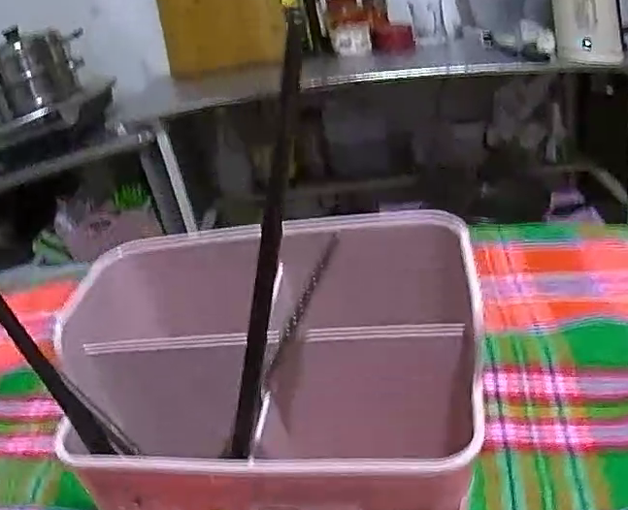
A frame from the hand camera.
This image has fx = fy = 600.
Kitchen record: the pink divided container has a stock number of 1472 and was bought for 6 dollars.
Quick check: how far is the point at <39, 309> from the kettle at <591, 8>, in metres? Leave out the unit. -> 1.116
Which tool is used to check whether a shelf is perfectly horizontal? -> A spirit level
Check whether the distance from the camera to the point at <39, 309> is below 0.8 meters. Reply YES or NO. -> YES.
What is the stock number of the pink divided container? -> 1472
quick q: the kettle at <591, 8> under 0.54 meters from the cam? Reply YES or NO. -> NO.
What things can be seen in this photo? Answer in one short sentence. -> There is a pink divided container, a checked cloth, a metal pot, a wooden board, and a counter with jars and other items on it.
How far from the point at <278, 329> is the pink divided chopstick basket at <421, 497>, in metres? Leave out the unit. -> 0.083
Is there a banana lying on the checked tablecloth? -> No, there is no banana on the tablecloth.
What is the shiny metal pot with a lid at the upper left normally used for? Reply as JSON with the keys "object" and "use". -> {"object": "metal pot with a lid", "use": "cooking food"}
